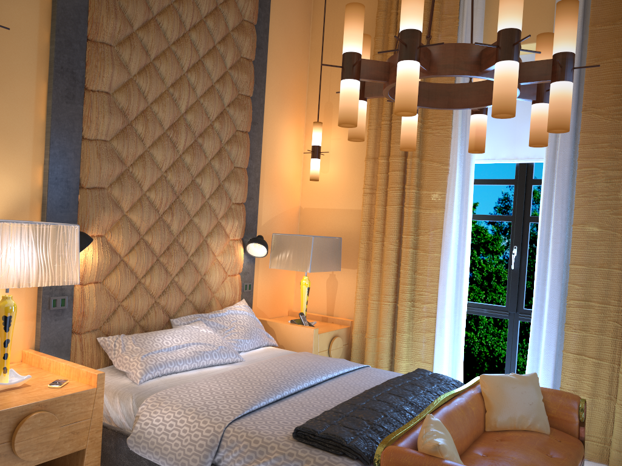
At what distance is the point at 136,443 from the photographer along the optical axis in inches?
104

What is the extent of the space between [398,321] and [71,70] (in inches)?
117

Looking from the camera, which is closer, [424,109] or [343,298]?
[424,109]

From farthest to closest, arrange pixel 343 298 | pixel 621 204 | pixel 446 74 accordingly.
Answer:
pixel 343 298
pixel 621 204
pixel 446 74

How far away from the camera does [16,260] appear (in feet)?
7.88

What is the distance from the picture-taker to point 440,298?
4.30m

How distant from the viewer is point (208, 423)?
102 inches

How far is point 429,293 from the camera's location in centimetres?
436

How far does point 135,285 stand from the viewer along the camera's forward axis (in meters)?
3.59

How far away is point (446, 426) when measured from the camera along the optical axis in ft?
8.70

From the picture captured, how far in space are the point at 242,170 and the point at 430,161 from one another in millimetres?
1528

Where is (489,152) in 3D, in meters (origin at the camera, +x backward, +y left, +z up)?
(-4.48, -1.48, 0.76)

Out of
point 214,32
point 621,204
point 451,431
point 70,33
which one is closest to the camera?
point 451,431

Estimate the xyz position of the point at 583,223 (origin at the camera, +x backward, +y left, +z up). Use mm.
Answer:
(-3748, -1896, 144)

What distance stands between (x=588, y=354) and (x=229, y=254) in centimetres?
273

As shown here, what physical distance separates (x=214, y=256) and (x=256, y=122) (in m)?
1.22

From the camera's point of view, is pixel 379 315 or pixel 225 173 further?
pixel 379 315

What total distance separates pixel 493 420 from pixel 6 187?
9.80ft

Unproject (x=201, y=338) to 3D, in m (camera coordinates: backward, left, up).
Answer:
(-3.61, 0.73, -0.63)

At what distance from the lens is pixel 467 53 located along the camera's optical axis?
7.19 feet

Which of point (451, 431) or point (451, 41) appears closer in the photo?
point (451, 431)

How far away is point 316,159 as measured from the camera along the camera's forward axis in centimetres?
488

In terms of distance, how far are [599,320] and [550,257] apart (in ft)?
1.73
